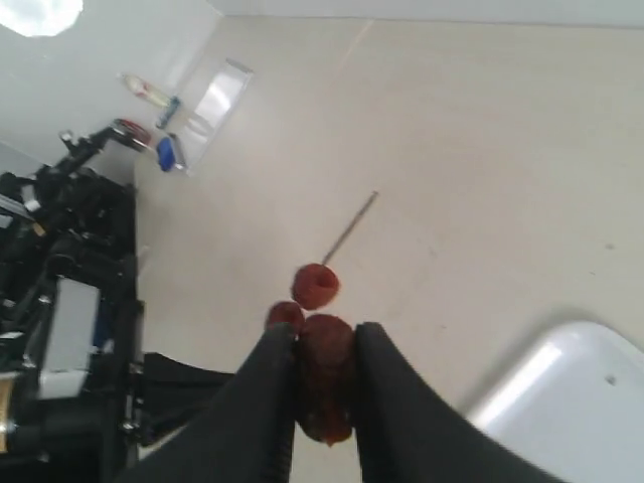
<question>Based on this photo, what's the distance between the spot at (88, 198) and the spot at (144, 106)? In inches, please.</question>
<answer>about 24.4 inches</answer>
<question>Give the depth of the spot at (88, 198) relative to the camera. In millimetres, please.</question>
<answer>about 1471 millimetres</answer>
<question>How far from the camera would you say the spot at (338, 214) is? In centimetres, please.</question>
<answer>about 57.6 centimetres</answer>
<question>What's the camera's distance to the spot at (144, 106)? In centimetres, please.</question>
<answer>about 195.6 centimetres</answer>
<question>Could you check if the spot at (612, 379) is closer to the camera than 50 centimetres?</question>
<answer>yes</answer>
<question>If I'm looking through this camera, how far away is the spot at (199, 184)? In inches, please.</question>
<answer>about 42.5 inches</answer>
